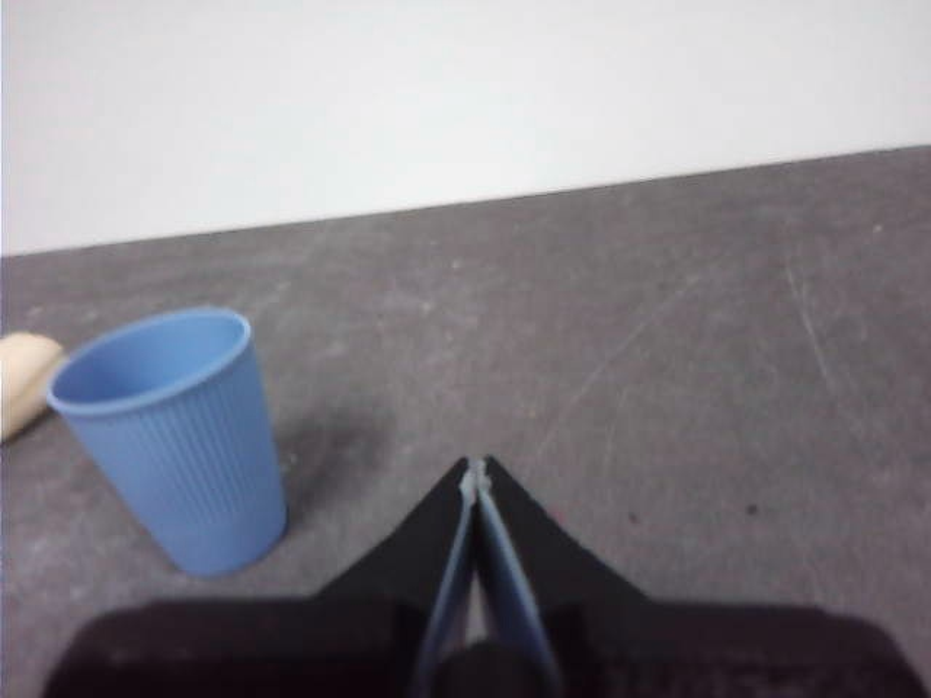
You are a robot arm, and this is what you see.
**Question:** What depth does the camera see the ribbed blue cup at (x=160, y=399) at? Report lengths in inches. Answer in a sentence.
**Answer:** From the lens, the ribbed blue cup at (x=160, y=399) is about 10.0 in away.

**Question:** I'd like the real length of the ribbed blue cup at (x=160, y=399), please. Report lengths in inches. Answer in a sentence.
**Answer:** The longest side of the ribbed blue cup at (x=160, y=399) is approximately 4.8 in.

